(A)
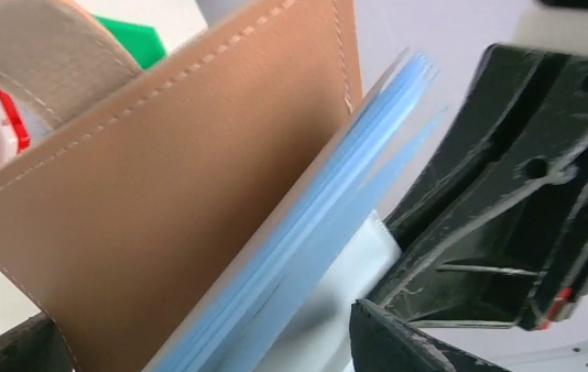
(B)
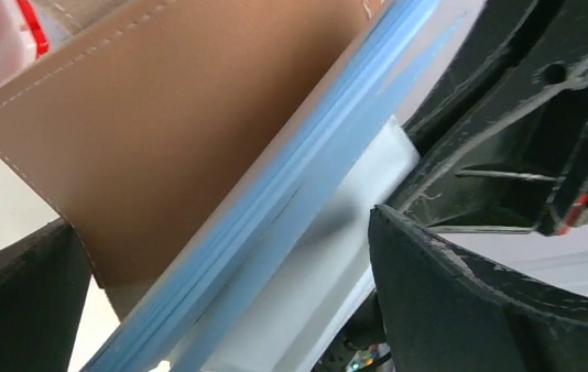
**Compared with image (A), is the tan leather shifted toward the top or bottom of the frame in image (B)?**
top

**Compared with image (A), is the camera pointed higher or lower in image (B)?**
lower

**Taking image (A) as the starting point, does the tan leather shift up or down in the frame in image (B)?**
up

